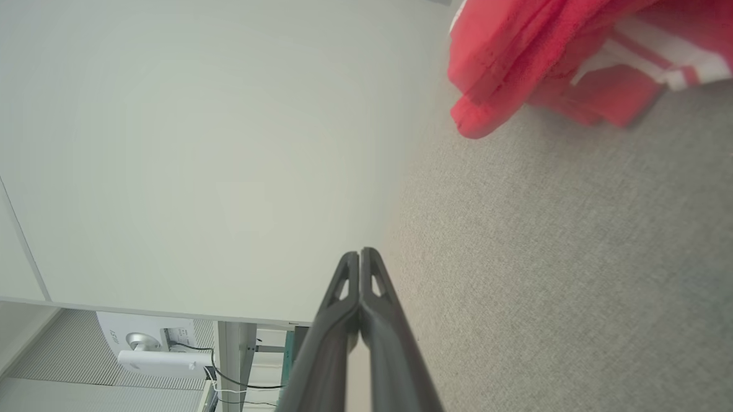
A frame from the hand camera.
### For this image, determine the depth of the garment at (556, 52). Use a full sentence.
Seen from the camera, the garment at (556, 52) lies at a depth of 12.0 centimeters.

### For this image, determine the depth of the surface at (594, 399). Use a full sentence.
Seen from the camera, the surface at (594, 399) lies at a depth of 13.4 centimeters.

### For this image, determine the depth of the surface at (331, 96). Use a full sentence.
Seen from the camera, the surface at (331, 96) lies at a depth of 67.2 centimeters.

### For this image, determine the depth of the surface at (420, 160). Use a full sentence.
Seen from the camera, the surface at (420, 160) lies at a depth of 38.5 centimeters.

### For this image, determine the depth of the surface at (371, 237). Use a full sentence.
Seen from the camera, the surface at (371, 237) lies at a depth of 85.6 centimeters.

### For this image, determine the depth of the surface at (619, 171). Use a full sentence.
Seen from the camera, the surface at (619, 171) lies at a depth of 14.2 centimeters.

